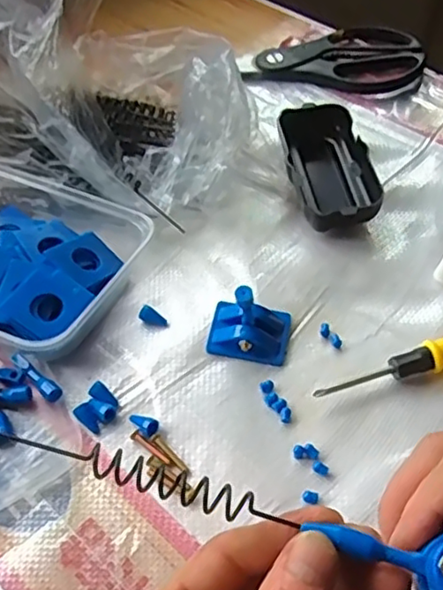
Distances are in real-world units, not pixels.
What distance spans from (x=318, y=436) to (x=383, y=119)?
28.0 centimetres

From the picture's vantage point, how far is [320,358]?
35.5 centimetres

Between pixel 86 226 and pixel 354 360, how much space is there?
0.637 feet

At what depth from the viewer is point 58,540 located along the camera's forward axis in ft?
0.976

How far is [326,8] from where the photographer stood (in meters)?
1.778

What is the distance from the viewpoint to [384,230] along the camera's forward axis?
417 millimetres

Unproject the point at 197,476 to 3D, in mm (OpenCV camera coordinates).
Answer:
(-12, 91, 314)

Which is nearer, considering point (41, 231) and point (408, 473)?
point (408, 473)

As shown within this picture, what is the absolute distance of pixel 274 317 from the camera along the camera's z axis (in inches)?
14.39

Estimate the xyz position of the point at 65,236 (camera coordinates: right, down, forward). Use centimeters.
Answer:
(-9.7, -3.6, 40.4)

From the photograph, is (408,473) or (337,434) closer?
(408,473)

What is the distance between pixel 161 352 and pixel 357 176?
0.184m

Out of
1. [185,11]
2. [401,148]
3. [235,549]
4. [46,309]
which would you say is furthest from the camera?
[185,11]

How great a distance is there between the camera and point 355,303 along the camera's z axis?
37.7 centimetres

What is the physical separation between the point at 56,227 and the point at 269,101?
0.208 m

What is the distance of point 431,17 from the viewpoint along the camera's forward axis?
1.839m

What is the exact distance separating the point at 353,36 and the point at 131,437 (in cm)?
42.2

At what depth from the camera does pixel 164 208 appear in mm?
407

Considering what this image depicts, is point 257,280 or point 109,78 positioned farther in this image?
point 109,78

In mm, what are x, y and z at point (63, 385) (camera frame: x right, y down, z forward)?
(-87, 50, 353)

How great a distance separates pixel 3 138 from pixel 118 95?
0.117m

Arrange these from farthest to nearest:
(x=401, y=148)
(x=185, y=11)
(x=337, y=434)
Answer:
1. (x=185, y=11)
2. (x=401, y=148)
3. (x=337, y=434)

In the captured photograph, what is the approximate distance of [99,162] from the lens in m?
0.419
